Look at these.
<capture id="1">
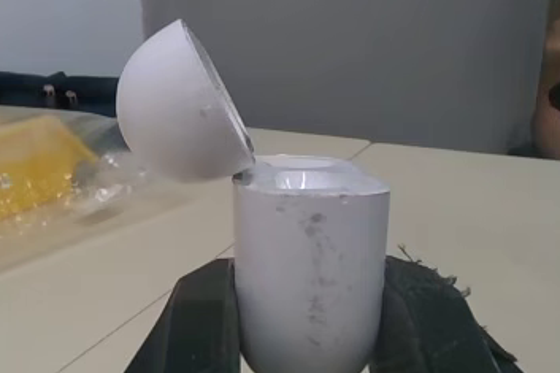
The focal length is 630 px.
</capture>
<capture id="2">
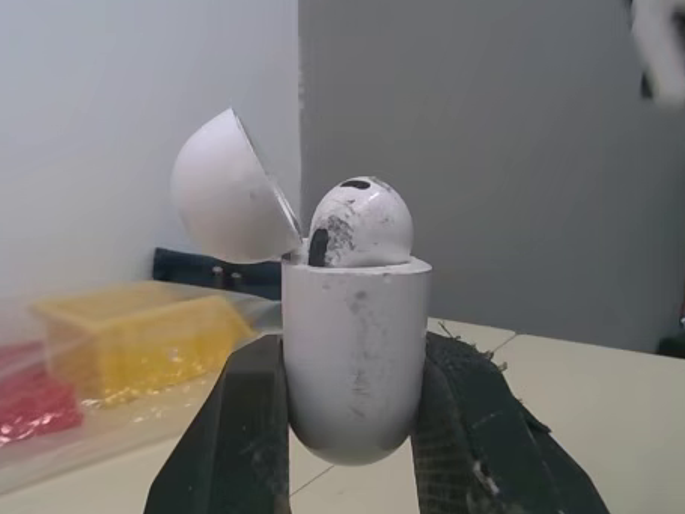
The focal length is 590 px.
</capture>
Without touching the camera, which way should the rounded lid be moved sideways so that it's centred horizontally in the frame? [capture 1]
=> right
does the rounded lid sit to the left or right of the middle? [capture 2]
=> left
